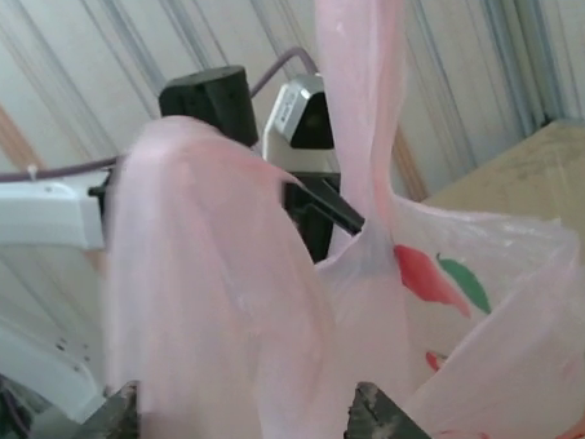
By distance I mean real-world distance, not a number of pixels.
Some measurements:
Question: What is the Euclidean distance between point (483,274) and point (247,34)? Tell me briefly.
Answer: The straight-line distance between point (483,274) and point (247,34) is 60.5 cm.

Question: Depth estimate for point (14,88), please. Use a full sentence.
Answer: From where the picture was taken, point (14,88) is about 68.6 cm away.

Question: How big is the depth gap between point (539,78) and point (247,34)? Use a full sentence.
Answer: Relative to the camera, point (539,78) is deeper than point (247,34) by 13.6 cm.

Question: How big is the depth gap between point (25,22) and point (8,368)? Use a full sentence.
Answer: The distance from the camera to point (25,22) minus the distance to point (8,368) comes out to 21.6 cm.

